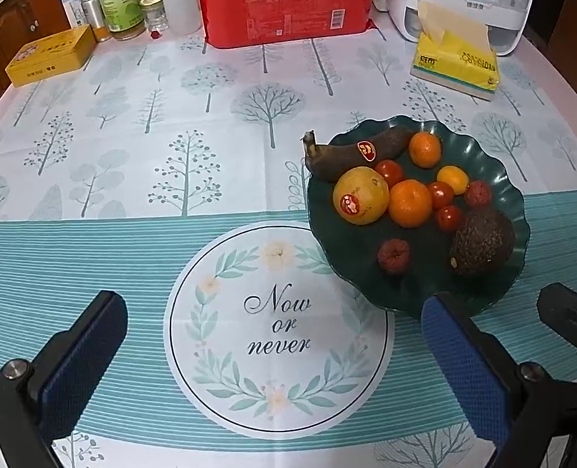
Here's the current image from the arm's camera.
Tell me the distance from the viewpoint to the blackened banana at (353, 151).
Options: 0.201 metres | 0.338 metres | 0.119 metres | 0.568 metres
=> 0.338 metres
What depth would a depth sensor at the camera report for the yellow tissue pack at (456, 54)?
Options: 0.418 metres | 0.851 metres
=> 0.418 metres
between the dark green scalloped plate at (496, 294) and the yellow tin at (50, 57) which is further from camera
Options: the yellow tin | the dark green scalloped plate
=> the yellow tin
Relative to the camera, is the spot at pixel (357, 96) farther off than the yellow apple at (360, 195)?
Options: Yes | No
=> Yes
